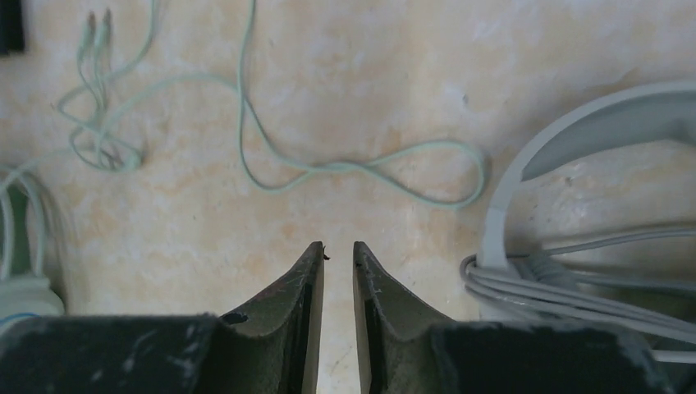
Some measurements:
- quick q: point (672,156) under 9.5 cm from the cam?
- No
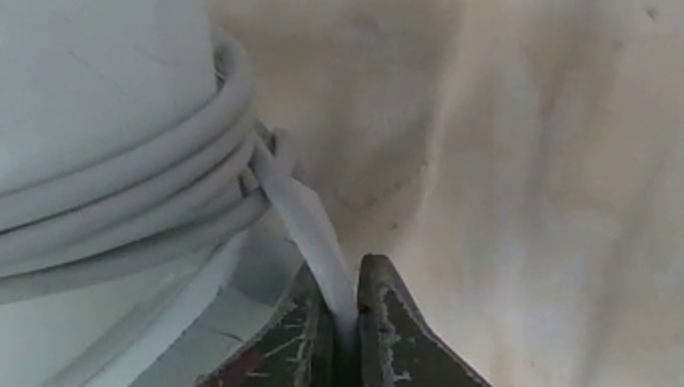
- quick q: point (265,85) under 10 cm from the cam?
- No
